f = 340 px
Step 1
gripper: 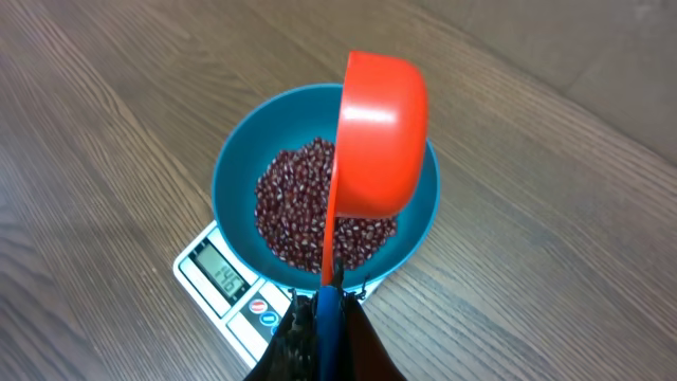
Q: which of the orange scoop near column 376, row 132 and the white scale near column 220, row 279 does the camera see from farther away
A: The white scale is further away.
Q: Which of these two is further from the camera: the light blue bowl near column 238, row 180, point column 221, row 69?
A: Point column 221, row 69 is deeper.
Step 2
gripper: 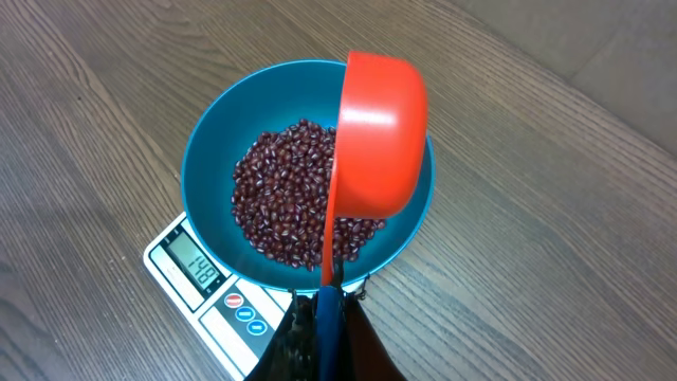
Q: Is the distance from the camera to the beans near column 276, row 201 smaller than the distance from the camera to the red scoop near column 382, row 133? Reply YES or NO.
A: NO
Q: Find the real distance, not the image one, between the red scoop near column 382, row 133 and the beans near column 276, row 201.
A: Estimated: 16.6 cm.
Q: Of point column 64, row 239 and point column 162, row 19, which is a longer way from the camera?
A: My answer is point column 162, row 19.
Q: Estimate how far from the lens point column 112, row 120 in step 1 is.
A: I'd say 40.9 cm.
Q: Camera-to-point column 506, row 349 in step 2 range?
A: 27.9 cm from the camera.
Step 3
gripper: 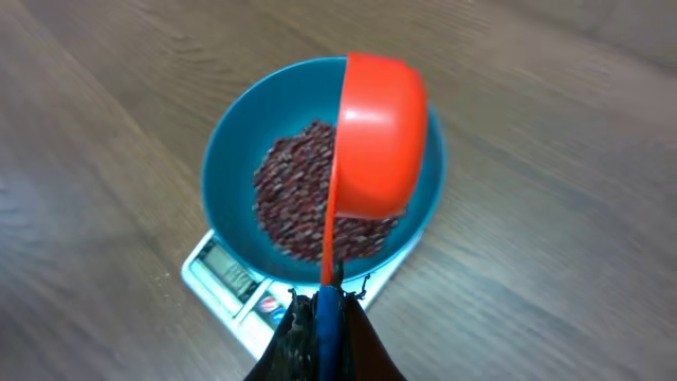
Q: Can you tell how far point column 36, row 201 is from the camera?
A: Around 39.2 cm.
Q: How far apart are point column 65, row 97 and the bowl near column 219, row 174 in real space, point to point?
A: Best guess: 34.5 cm.
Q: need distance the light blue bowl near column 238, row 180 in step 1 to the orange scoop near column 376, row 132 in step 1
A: Roughly 19.8 cm.
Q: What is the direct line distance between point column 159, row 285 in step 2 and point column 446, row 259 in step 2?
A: 25.5 cm
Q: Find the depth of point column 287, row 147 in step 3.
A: Close to 29.6 cm.
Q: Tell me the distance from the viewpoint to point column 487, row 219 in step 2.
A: Roughly 31.8 cm from the viewpoint.
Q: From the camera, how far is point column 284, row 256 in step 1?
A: Point column 284, row 256 in step 1 sits about 28.1 cm away.
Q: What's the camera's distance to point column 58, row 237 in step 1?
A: Point column 58, row 237 in step 1 sits about 35.3 cm away.
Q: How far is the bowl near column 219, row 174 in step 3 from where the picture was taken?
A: 25.7 cm.
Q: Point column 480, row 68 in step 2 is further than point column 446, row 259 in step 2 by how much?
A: Just about 7.5 cm.
